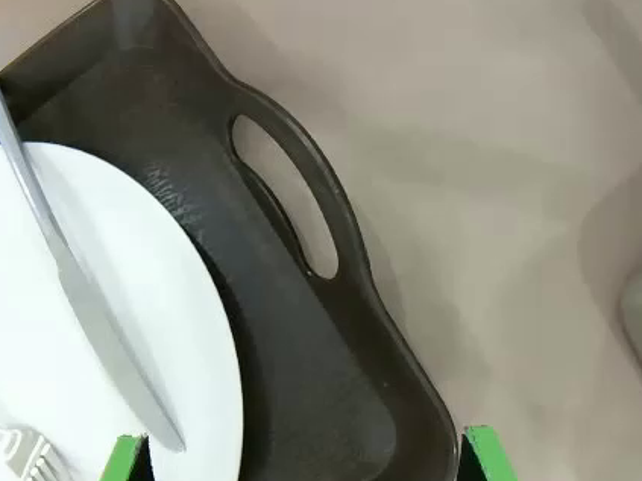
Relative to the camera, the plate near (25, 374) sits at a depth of 9.0 inches.
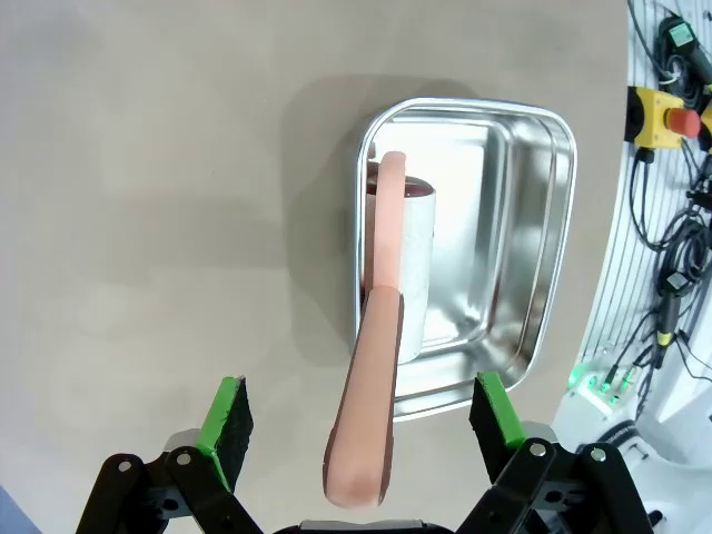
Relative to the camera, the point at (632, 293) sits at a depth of 22.7 inches.
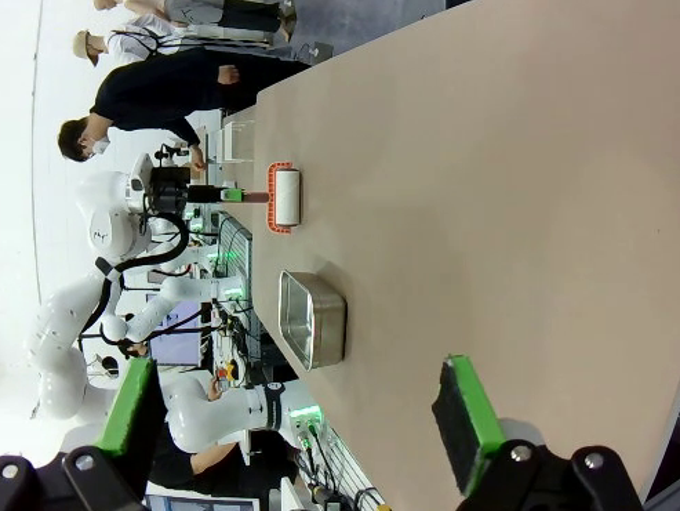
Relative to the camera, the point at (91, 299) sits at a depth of 38.2 inches.
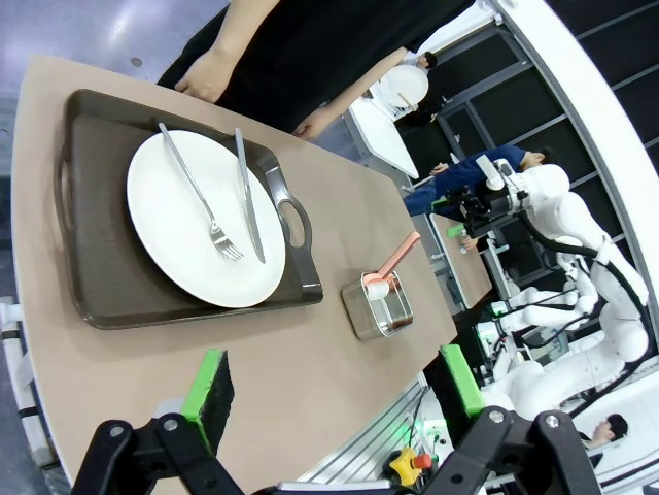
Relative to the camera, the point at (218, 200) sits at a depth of 19.4 inches.
